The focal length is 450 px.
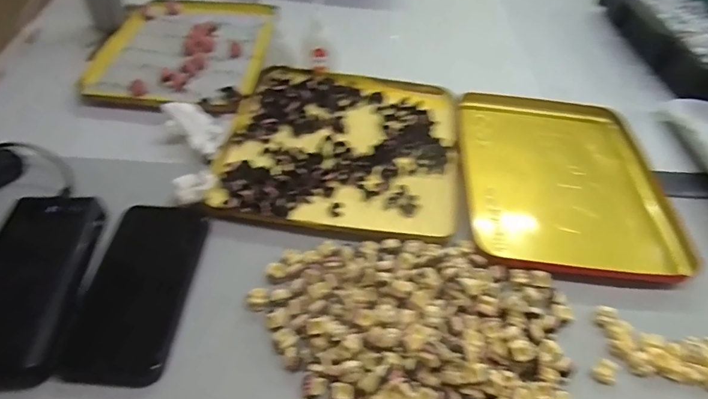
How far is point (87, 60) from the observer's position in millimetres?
570

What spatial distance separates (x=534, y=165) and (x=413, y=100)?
0.522 ft

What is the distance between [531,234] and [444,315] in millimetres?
153

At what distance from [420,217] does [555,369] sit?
0.167 meters

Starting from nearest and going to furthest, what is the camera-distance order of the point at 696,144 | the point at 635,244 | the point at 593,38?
the point at 635,244, the point at 696,144, the point at 593,38

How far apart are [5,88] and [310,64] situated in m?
0.362

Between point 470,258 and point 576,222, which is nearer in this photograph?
point 470,258

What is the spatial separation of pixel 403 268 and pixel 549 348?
0.414 ft

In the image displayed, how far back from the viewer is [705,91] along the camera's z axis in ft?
1.878

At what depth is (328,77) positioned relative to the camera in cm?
56.0

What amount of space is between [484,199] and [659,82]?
37.0cm

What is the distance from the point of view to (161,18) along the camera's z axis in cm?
66.4

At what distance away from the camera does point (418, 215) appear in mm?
431

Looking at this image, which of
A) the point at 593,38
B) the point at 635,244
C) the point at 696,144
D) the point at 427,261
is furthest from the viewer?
the point at 593,38

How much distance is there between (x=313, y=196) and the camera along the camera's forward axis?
1.435ft

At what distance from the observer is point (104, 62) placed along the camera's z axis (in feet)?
1.854

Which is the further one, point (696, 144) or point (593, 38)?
point (593, 38)

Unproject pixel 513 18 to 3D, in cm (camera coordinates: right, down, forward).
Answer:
(27.2, -30.9, 77.3)

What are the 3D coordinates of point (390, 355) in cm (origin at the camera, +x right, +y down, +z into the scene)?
(2.5, 10.7, 30.9)

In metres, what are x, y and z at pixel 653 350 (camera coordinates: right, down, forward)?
(0.230, 0.116, 0.346)

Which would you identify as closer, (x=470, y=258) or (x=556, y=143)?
(x=470, y=258)

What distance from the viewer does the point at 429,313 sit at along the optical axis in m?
0.337

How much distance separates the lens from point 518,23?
0.767 metres
